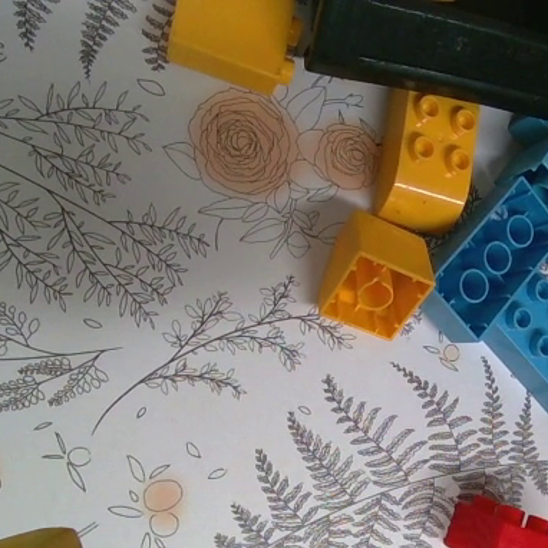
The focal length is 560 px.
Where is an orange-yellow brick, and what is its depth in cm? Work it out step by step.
Position in the image: (431, 129)
Edge pixels: (417, 229), (437, 96)
Size in the image = sqrt((437 - 417)^2 + (229 - 96)^2) = 134 px
Physical size: about 5.0 cm
Depth = focal length * physical size / size in the image = 560 * 5.0 / 134 = 20.9 cm
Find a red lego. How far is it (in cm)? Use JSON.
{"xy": [488, 534], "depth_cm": 21.3}
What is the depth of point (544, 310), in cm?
23.2
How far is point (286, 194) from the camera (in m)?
0.211
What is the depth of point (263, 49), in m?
0.192
